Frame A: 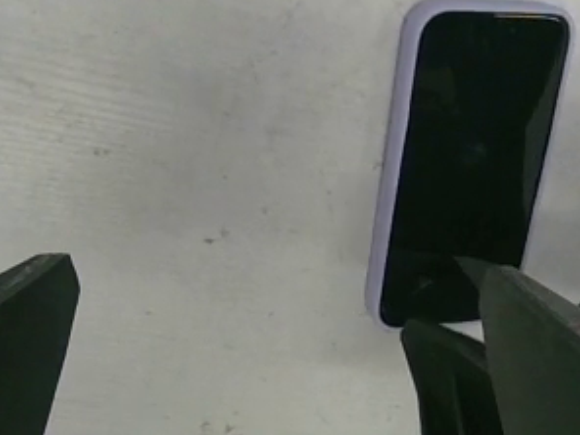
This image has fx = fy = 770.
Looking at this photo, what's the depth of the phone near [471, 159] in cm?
33.5cm
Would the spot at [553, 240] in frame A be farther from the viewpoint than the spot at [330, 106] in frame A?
yes
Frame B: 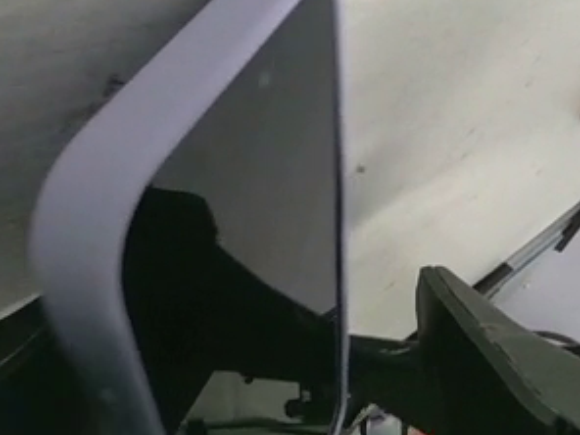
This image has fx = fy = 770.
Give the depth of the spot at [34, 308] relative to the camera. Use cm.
11.4cm
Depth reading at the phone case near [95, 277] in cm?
9.1cm
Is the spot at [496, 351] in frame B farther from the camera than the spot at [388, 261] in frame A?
no
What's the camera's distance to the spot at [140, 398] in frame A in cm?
34.4cm
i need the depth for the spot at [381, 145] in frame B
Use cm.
23.0cm
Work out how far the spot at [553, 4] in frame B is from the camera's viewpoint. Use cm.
26.1cm
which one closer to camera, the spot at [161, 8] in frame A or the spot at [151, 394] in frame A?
the spot at [161, 8] in frame A
